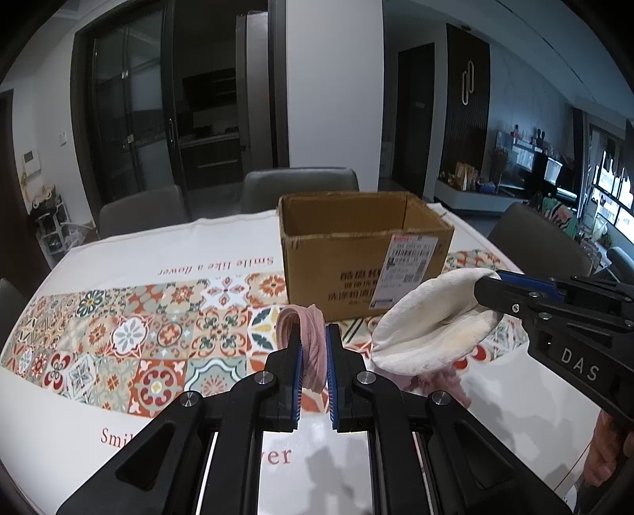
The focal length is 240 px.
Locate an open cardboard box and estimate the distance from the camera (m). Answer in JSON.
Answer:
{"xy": [365, 254], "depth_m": 0.292}

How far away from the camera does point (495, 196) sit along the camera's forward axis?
2085 millimetres

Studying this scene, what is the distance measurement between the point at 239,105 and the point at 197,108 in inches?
84.12

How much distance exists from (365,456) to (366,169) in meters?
1.554

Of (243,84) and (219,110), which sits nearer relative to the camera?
(243,84)

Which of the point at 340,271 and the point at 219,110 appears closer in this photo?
the point at 340,271

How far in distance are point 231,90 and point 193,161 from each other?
3.733ft

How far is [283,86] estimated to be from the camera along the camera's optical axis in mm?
1088

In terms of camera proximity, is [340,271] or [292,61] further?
[292,61]

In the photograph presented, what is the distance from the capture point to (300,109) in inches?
46.69

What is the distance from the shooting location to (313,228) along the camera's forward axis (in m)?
0.419

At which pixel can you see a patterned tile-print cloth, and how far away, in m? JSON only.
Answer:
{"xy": [139, 337], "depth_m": 0.326}

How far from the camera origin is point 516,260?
50.8 centimetres

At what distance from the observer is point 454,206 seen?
2132 mm

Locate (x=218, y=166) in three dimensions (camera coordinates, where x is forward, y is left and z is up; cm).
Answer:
(294.9, 131.0, 140.5)

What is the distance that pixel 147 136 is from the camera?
1161 millimetres

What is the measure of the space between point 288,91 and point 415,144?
7.410 feet

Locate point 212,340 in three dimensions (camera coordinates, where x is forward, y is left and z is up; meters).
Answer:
(0.335, 0.153, -0.108)

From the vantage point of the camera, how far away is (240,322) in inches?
14.41
